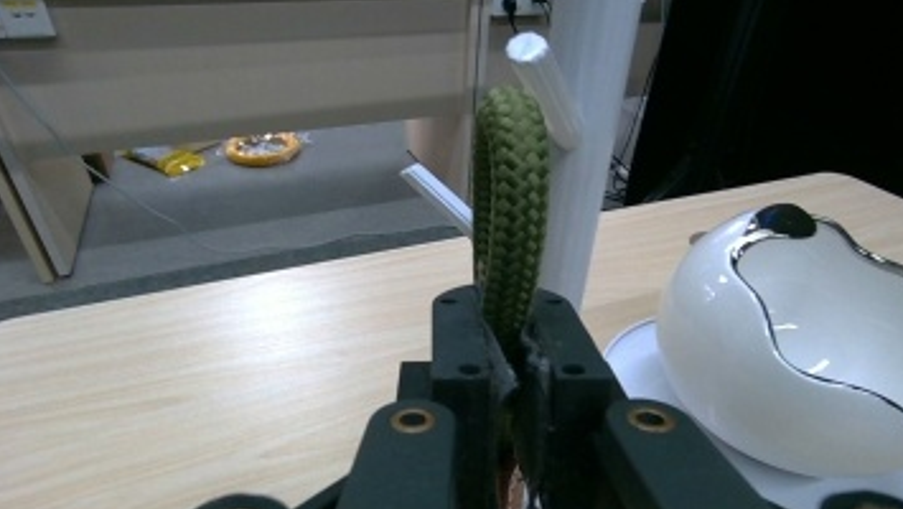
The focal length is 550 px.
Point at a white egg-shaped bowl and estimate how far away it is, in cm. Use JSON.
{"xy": [848, 319], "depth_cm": 29.6}
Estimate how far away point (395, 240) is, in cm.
168.8
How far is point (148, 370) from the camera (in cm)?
32.5
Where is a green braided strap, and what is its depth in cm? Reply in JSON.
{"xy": [510, 171], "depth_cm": 8.1}
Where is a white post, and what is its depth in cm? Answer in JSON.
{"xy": [596, 13], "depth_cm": 12.2}
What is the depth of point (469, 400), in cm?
7.8
